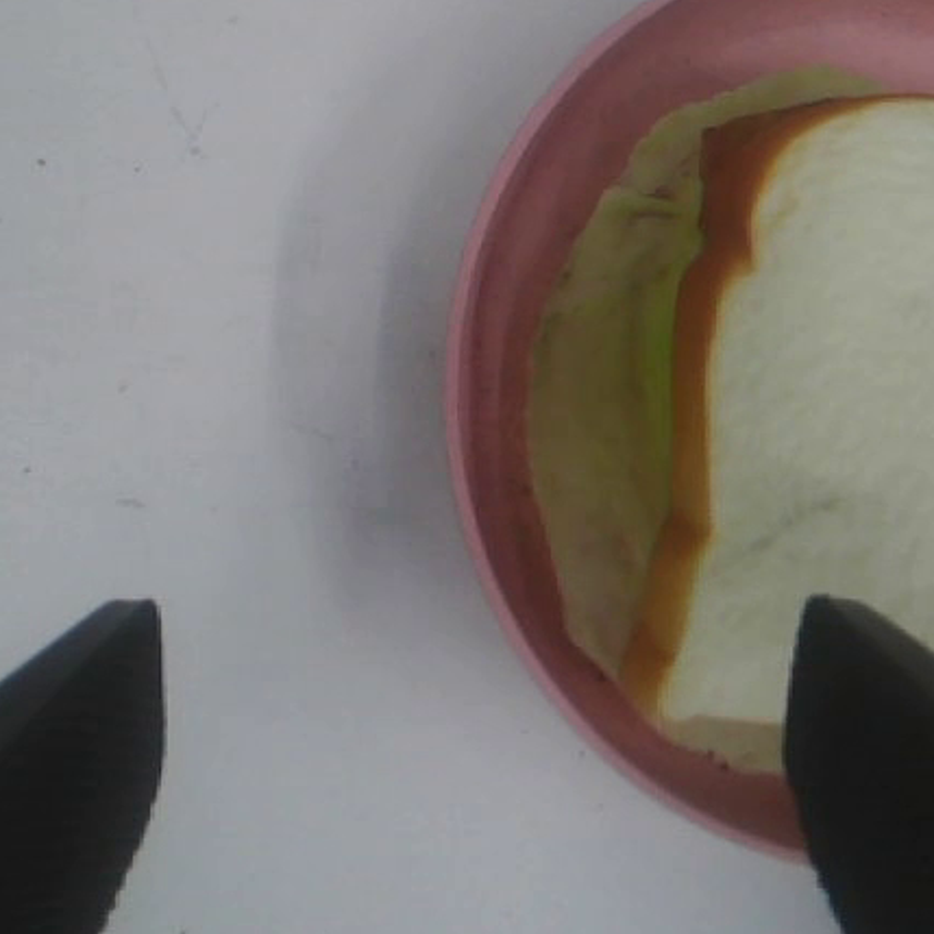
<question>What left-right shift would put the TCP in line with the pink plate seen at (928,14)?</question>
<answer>11.0 centimetres right</answer>
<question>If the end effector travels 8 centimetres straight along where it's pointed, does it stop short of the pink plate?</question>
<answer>Yes</answer>
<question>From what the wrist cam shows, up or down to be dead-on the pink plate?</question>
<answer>Up</answer>
